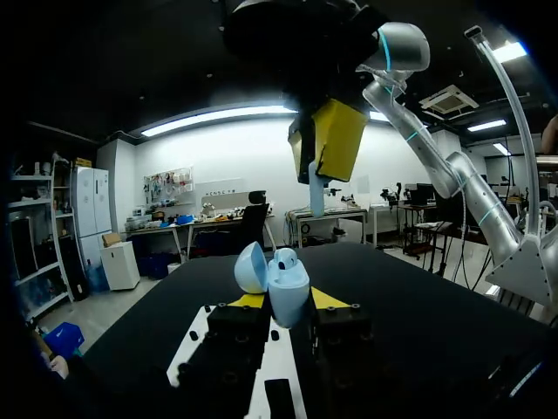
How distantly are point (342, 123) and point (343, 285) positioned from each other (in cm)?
36.2

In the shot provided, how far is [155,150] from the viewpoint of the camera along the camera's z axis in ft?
8.929

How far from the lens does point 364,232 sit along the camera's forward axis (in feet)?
8.070

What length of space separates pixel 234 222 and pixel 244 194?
0.700 metres

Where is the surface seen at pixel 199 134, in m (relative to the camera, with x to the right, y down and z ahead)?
(-1.707, -1.566, 2.824)

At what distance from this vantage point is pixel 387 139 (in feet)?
10.484

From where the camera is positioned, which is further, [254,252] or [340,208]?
[340,208]

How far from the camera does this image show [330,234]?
3198mm

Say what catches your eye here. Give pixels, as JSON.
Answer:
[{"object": "open light-blue earbud case", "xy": [289, 284]}]

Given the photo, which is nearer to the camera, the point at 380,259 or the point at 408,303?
the point at 408,303

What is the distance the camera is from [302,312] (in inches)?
4.00

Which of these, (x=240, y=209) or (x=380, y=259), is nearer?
(x=380, y=259)

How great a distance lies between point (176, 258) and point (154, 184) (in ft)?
5.016

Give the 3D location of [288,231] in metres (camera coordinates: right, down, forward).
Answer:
(-0.062, 0.199, 3.083)

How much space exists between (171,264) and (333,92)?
9.749 feet

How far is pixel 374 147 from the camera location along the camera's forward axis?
3167mm

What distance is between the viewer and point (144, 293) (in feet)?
5.340

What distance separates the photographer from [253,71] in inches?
88.90
